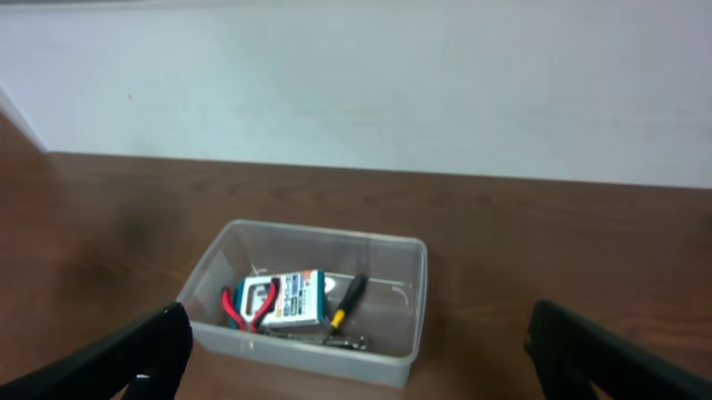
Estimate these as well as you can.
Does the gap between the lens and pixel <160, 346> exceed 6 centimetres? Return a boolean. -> true
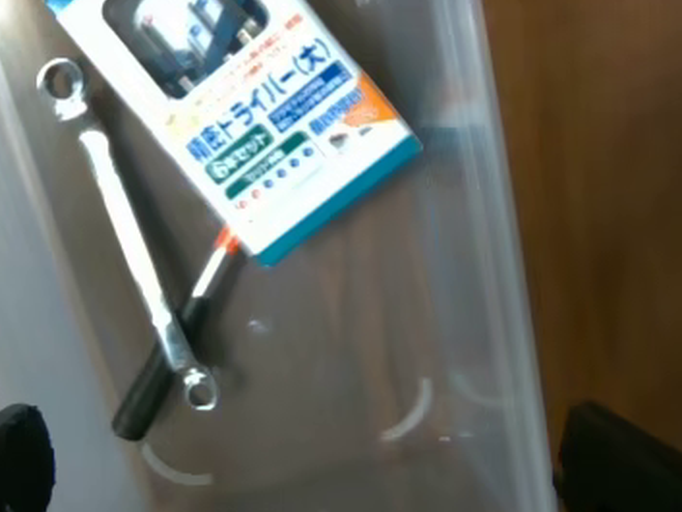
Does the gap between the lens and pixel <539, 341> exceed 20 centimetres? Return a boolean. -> true
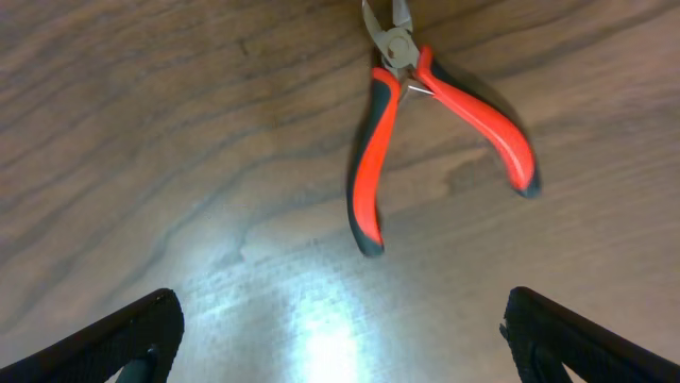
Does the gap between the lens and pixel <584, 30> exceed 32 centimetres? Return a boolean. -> false
